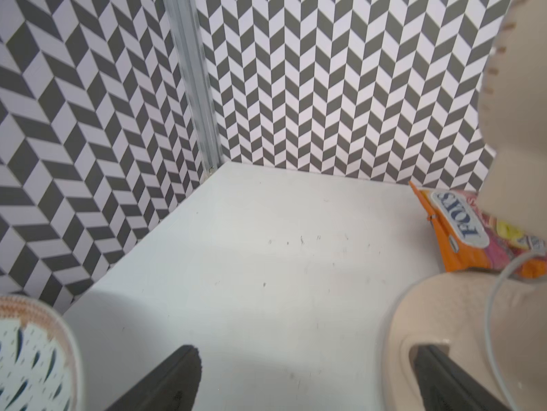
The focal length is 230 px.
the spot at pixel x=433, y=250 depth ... 292 millimeters.
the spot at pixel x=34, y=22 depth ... 225 millimeters.
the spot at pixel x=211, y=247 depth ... 300 millimeters.
